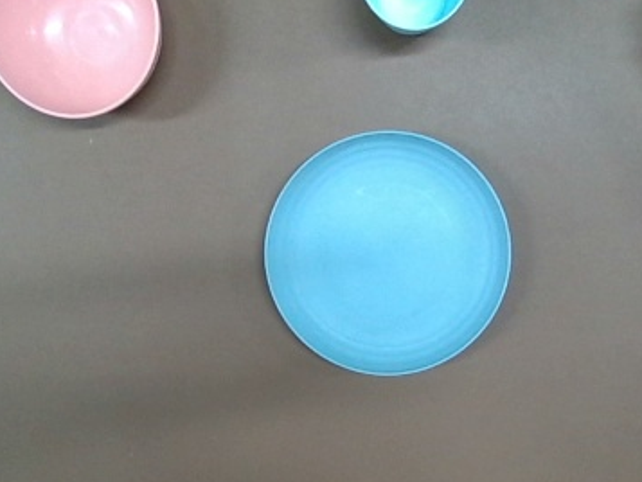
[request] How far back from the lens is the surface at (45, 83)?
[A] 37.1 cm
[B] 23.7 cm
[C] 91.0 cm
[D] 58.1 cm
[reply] [D] 58.1 cm
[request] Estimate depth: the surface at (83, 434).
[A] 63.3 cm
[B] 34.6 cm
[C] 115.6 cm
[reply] [A] 63.3 cm
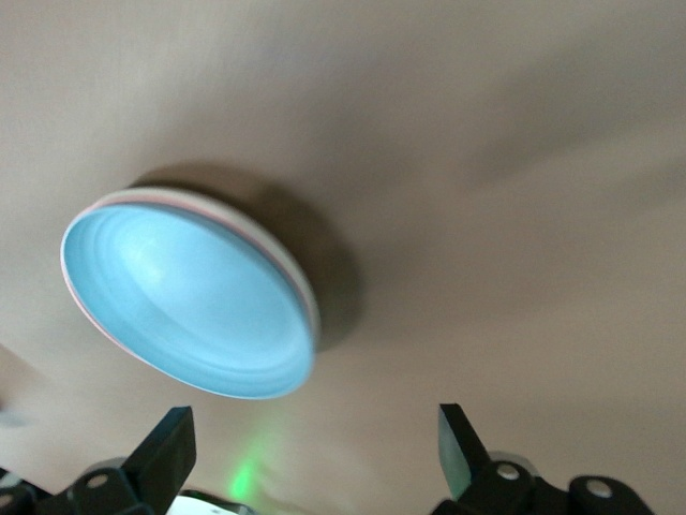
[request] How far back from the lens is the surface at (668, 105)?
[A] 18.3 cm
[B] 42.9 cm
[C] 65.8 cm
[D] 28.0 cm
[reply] [A] 18.3 cm
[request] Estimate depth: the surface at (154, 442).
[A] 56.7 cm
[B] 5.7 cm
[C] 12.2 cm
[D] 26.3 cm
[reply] [C] 12.2 cm
